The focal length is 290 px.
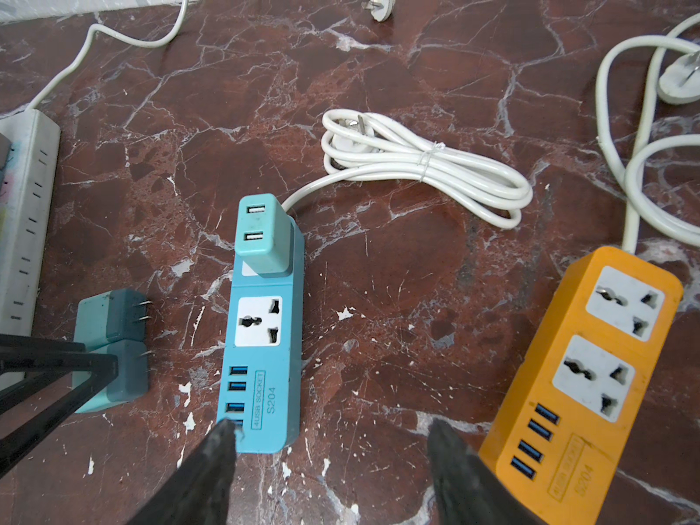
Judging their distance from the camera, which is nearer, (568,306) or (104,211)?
(568,306)

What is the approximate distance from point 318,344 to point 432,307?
0.305 feet

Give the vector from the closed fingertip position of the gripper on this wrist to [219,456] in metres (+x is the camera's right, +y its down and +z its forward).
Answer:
(-0.030, -0.001, -0.016)

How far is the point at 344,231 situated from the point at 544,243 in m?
0.159

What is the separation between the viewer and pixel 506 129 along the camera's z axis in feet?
0.935

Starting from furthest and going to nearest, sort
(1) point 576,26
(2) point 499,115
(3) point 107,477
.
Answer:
(1) point 576,26 > (2) point 499,115 > (3) point 107,477

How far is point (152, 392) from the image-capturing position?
0.751ft

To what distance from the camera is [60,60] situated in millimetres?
392

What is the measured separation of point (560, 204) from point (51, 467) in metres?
0.454

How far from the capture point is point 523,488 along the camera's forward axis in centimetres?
16.8

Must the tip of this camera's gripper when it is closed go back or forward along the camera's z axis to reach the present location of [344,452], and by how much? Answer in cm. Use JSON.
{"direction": "forward", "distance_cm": 11.1}

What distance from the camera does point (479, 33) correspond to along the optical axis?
12.94 inches

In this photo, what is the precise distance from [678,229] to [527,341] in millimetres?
125

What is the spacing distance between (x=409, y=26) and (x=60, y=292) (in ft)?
1.484

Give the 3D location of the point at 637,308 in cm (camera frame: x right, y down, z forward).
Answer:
(17.5, 2.7, 19.5)

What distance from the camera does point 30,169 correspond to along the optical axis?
28.9cm

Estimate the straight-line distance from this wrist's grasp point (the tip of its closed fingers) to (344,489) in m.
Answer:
0.138

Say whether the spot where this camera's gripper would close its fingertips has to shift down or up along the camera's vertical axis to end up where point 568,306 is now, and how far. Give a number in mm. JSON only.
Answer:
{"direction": "up", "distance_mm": 25}

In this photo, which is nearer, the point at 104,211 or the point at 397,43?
the point at 104,211

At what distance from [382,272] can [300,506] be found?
166 millimetres

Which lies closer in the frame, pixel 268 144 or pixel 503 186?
pixel 503 186

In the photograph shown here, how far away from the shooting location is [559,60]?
1.005ft

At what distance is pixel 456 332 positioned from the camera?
0.228 meters

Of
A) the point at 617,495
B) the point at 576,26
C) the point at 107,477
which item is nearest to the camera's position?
the point at 617,495

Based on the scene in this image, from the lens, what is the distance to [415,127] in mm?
295

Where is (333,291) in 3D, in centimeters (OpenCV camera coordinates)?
(-1.5, 2.2, 24.6)

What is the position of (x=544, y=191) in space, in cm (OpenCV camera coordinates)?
(16.2, -5.5, 26.1)
